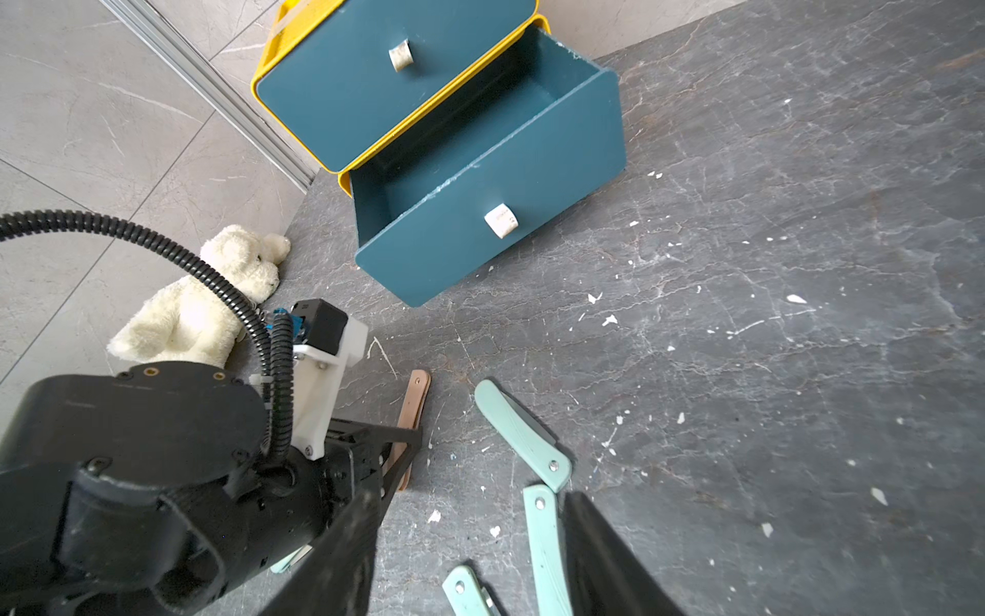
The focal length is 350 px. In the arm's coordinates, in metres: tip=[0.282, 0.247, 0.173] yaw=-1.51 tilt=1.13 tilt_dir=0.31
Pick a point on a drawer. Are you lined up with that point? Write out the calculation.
Drawer: at (521, 144)
Spot straight below the gripper: (599, 541)
Error right in the image ≈ 0.015 m (as if seen from straight overhead; perspective puts the point's pixel left of the landing spot)
Error up in the image ≈ 0.200 m
Image right, in the arm's axes = (cos(yaw), sin(yaw)) = (cos(-1.51), sin(-1.51)) = (0.061, -0.998)
Image up, in the arm's axes = (-sin(yaw), cos(yaw)) = (0.998, 0.061)
Move = error right * image right + error up * image up = 0.015 * (0.061, -0.998) + 0.200 * (0.998, 0.061) = (0.201, -0.003) m
New position = tip + move = (0.282, 0.247) + (0.201, -0.003) = (0.483, 0.244) m
Distance to move = sqrt(0.201^2 + (-0.003)^2) = 0.201 m
Lined up (within 0.02 m)? 0.201 >= 0.02, so no
